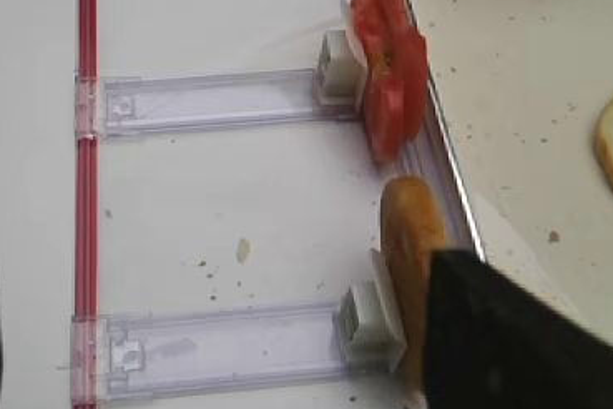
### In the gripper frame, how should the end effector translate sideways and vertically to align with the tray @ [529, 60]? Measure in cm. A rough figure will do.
right 18 centimeters, down 7 centimeters

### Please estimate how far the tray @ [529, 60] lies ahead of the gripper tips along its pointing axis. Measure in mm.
about 335 millimeters

